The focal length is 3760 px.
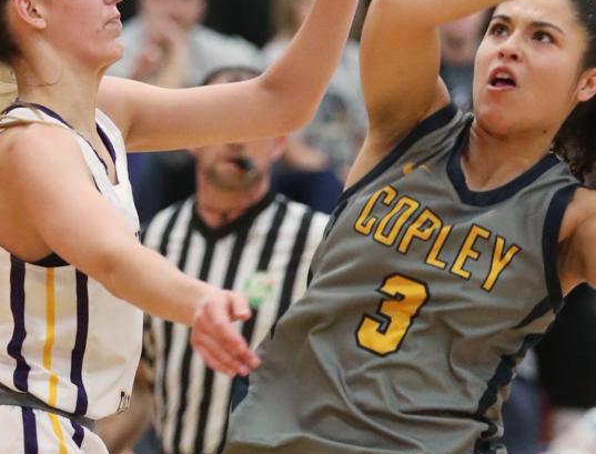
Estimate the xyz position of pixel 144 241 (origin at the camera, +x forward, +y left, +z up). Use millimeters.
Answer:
(11175, 455, -43)

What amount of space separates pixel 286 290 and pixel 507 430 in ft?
4.58

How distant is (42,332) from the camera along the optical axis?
22.2 ft

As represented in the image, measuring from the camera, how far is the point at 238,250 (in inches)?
422

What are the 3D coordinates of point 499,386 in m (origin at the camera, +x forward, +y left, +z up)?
(7.74, -0.42, -0.33)

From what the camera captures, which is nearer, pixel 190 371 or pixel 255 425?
pixel 255 425

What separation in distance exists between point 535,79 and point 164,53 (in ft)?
25.8

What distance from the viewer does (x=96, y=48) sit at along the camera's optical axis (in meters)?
7.09

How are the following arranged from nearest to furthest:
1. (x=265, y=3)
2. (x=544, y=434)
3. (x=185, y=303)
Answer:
(x=185, y=303), (x=544, y=434), (x=265, y=3)

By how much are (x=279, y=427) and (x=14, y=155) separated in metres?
1.21

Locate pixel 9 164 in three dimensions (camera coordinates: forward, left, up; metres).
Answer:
(6.66, 0.51, 0.11)

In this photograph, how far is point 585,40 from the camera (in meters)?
8.00

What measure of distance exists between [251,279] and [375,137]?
244 cm

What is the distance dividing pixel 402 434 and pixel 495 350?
315 millimetres

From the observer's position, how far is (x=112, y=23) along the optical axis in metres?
7.15

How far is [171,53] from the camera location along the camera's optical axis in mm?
15605

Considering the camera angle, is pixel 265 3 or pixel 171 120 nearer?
pixel 171 120

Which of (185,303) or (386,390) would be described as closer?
(185,303)

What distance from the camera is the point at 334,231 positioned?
7907 mm

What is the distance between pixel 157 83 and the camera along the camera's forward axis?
15.6 m

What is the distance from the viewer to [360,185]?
26.2 feet

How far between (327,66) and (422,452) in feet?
3.22

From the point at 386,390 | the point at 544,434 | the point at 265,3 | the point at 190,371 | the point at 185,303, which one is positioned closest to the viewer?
the point at 185,303
